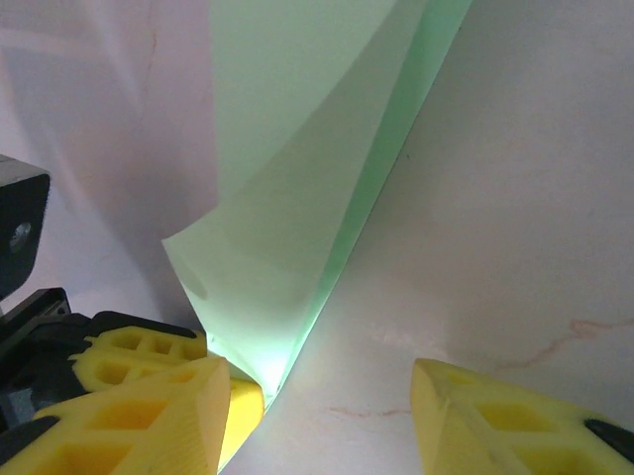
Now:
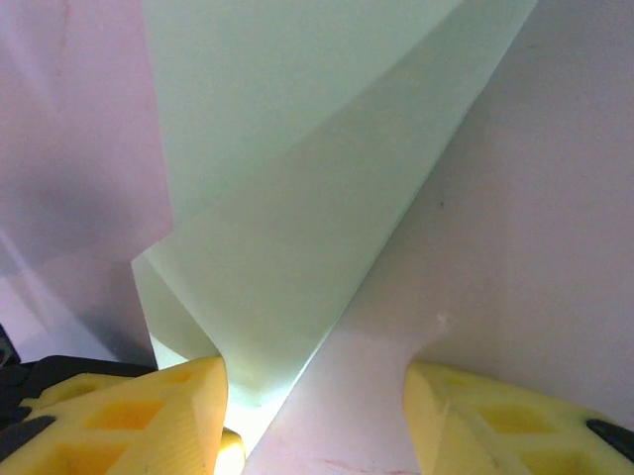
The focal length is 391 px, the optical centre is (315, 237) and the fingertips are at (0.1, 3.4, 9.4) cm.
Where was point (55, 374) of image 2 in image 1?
[110, 324]
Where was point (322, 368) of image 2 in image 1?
[332, 318]
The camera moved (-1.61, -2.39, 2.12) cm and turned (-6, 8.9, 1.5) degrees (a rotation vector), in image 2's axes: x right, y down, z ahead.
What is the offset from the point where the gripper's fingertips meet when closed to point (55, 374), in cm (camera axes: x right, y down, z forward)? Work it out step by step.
Match in image 1: (110, 324)
Lens distortion: small
With the camera's turn undone = (110, 324) rotated by (6, -8.9, -1.5) degrees = (32, 295)
Parallax in y = 295 - 374 = -79 px
Pixels from centre = 295 - 237 = 58 px
Depth = (focal length * move down - pixels from centre * move ahead) / parallax = (391 * (-2.39) - 58 * 2.12) / (-79) = (-934.49 - 122.96) / (-79) = -1057.45 / (-79) = 13.4 cm
Right of the camera = (x - centre x) * depth / focal length = (55 - 315) * 13.4 / 391 = -8.9 cm
Down from the camera = (y - centre y) * depth / focal length = (374 - 237) * 13.4 / 391 = 4.7 cm
Offset = (right, down, depth) - fingertips = (-8.9, 4.7, 13.4) - (0.1, 3.4, 9.4) = (-9.0, 1.3, 4.0) cm
Between the fingers? no
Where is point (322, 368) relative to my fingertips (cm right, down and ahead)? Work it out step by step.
Match in image 1: (332, 318)
Lens distortion: small
With the camera's turn undone = (332, 318) rotated by (6, -8.9, -1.5) degrees = (273, 277)
Parallax in y = 277 - 368 = -91 px
Pixels from centre = 277 - 237 = 40 px
Depth = (focal length * move down - pixels from centre * move ahead) / parallax = (391 * (-2.39) - 40 * 2.12) / (-91) = (-934.49 - 84.8) / (-91) = -1019.29 / (-91) = 11.2 cm
Right of the camera = (x - centre x) * depth / focal length = (322 - 315) * 11.2 / 391 = 0.2 cm
Down from the camera = (y - centre y) * depth / focal length = (368 - 237) * 11.2 / 391 = 3.8 cm
Offset = (right, down, depth) - fingertips = (0.2, 3.8, 11.2) - (0.1, 3.4, 9.4) = (0.1, 0.4, 1.8) cm
Between the fingers? maybe
